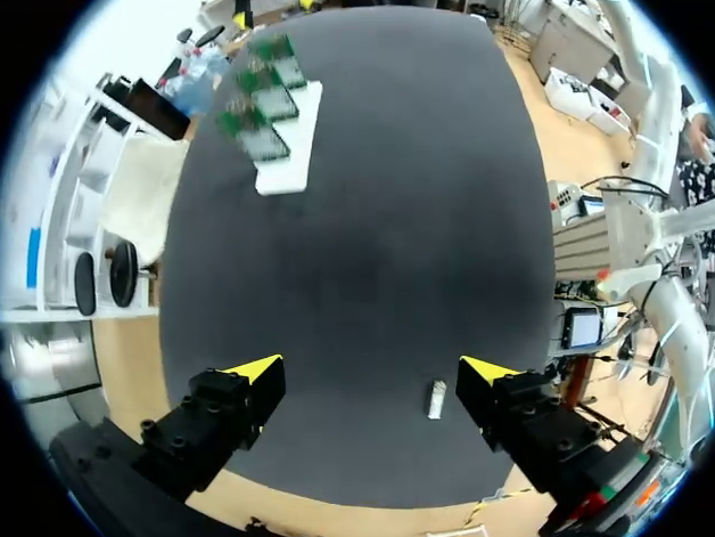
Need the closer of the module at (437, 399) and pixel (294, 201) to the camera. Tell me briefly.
It's the module at (437, 399).
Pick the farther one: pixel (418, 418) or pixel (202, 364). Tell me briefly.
pixel (202, 364)
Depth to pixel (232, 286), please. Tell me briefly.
32.8 cm.
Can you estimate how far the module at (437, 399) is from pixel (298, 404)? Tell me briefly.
Somewhere around 19.2 cm.
